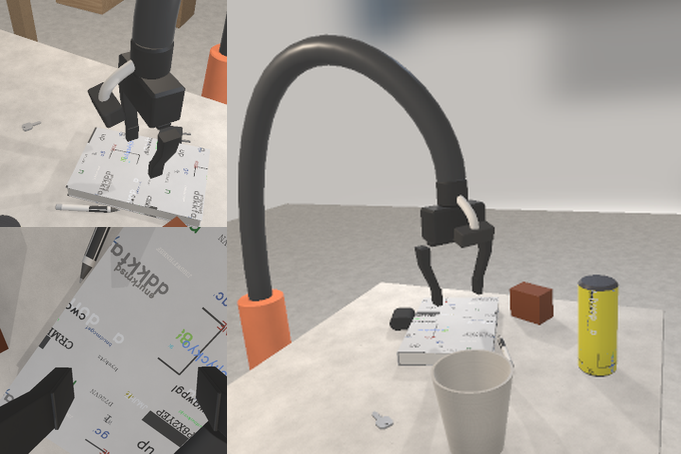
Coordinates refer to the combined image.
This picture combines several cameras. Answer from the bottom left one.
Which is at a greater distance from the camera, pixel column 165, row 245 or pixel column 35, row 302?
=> Pixel column 35, row 302
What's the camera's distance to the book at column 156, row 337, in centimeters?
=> 15 centimetres
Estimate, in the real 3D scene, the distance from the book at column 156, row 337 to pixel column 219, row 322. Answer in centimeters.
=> 5 centimetres
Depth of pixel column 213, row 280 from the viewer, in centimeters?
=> 14 centimetres
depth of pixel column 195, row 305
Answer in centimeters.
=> 14 centimetres
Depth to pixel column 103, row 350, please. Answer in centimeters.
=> 16 centimetres
